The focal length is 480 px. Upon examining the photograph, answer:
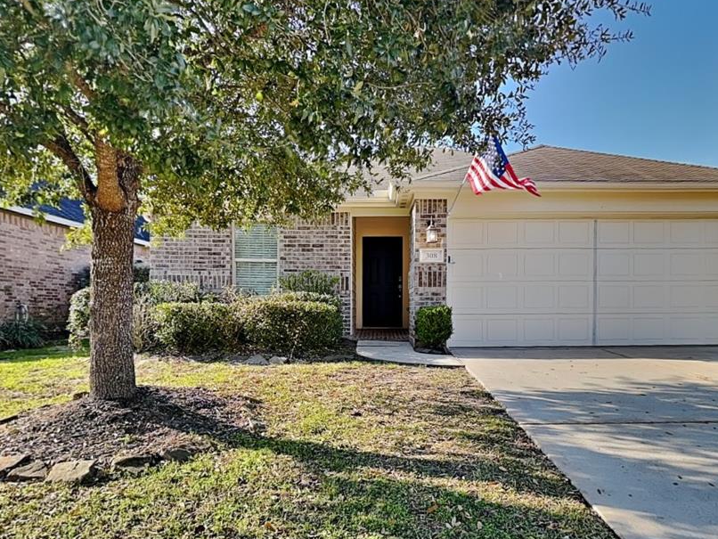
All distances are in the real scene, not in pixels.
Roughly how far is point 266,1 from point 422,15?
45.2 inches

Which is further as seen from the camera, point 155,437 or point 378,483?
point 155,437

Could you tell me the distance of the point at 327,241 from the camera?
1036cm

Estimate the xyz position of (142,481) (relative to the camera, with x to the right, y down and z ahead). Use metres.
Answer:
(-1.42, 1.39, 3.24)

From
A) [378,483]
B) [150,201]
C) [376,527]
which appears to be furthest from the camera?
[150,201]

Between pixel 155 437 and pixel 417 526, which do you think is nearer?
pixel 417 526

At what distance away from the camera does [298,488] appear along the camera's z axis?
123 inches

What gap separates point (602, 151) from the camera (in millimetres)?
10593

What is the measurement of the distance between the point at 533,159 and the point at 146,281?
9.51m

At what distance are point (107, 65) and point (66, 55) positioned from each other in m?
0.22

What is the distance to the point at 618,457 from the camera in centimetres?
360

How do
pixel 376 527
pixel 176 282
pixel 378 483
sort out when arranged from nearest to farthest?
pixel 376 527, pixel 378 483, pixel 176 282

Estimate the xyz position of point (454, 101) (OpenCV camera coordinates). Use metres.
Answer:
(0.76, -1.33, 3.68)

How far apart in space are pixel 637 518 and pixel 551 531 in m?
0.59

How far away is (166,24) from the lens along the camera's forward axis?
8.20ft

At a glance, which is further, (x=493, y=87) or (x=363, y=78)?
(x=493, y=87)

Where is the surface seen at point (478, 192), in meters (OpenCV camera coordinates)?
(1.82, -1.16, 7.08)

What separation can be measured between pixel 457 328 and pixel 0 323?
8876 mm

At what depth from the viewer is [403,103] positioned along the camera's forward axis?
3.72 meters

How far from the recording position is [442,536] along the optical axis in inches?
100

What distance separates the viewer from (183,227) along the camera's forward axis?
6234 mm

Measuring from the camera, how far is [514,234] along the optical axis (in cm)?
889

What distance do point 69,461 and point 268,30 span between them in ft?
11.4
